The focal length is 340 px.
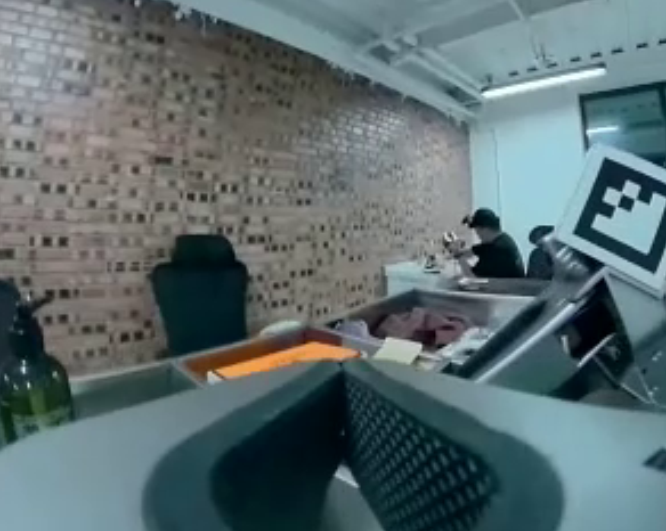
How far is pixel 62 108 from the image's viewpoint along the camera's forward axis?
165.1cm

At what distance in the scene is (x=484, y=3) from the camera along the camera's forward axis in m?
2.21

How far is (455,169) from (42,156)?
4838 millimetres

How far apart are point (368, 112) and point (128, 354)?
3.10 m

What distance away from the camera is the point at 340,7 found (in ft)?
8.93

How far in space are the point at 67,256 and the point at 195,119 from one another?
1.24m

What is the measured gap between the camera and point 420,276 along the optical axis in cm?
370.4

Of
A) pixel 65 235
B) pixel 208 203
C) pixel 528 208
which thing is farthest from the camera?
pixel 528 208

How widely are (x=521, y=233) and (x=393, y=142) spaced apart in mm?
2471

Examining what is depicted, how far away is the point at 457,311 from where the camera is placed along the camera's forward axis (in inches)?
32.51

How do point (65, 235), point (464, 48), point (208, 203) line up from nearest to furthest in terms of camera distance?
point (65, 235) → point (208, 203) → point (464, 48)

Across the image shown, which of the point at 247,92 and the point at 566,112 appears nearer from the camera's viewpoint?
the point at 247,92

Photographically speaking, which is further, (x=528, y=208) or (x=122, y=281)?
(x=528, y=208)

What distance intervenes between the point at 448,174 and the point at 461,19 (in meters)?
2.26

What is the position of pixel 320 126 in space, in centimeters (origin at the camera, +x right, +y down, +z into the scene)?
(-12.4, -128.0, 302.2)

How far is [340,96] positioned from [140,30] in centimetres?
194.6

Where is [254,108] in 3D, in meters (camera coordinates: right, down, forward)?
(-0.646, -1.237, 2.538)

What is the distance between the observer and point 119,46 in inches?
70.52

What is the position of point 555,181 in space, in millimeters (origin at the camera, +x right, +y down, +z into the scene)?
(3145, -1079, 4254)

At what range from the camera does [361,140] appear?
341.3 centimetres

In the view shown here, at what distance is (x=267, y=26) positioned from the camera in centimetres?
245.9

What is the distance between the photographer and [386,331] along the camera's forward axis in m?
0.72
